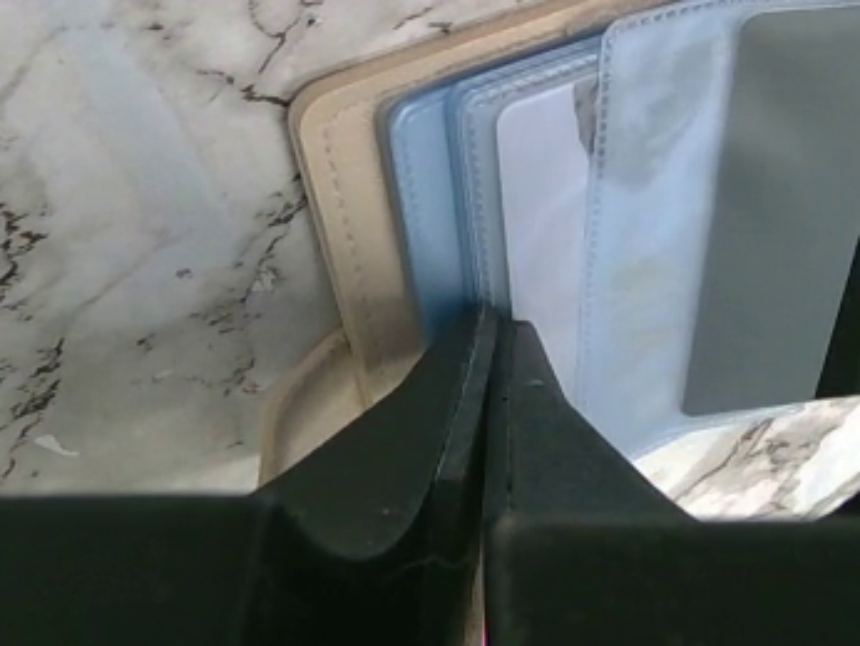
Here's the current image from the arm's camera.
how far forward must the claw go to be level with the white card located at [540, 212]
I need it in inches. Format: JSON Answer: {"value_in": 0.4}
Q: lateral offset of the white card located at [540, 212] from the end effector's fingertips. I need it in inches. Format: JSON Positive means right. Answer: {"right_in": 0.3}
